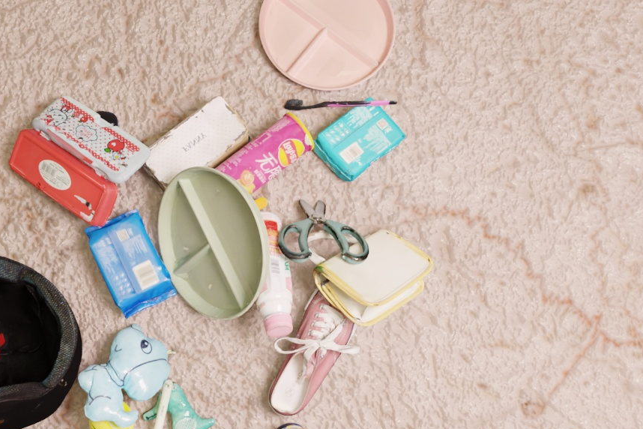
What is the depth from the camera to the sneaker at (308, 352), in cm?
104.2
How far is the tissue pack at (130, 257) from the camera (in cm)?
106.7
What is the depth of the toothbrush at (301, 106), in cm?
110.7
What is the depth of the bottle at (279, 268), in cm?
103.4
